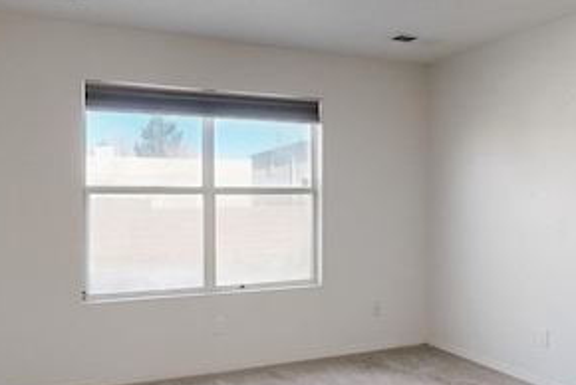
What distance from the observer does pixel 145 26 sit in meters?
4.28

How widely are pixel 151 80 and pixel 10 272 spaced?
1.61 m

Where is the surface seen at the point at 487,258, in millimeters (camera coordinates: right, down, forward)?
(1583, 524, 4614)

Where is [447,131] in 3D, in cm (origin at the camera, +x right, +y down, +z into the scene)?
(139, -52, 508)

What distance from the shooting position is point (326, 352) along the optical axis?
4927mm

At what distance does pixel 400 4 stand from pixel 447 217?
2072 millimetres

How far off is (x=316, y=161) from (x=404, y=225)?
39.2 inches

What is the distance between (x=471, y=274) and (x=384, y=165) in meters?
1.18

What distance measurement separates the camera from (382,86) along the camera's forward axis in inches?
203

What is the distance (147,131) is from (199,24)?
87 centimetres

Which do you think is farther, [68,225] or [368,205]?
[368,205]

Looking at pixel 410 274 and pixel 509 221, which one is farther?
pixel 410 274

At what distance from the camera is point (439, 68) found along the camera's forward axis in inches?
204

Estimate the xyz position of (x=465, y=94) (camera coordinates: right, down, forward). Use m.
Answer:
(1.48, -0.81, 4.86)

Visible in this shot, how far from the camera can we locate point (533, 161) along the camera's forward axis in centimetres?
418

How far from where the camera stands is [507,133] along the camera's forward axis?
4418 mm

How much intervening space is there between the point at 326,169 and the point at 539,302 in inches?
76.0

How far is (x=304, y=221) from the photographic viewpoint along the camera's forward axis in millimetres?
4983

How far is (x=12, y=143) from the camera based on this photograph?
4042mm

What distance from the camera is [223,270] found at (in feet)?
15.4

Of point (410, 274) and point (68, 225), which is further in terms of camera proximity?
point (410, 274)
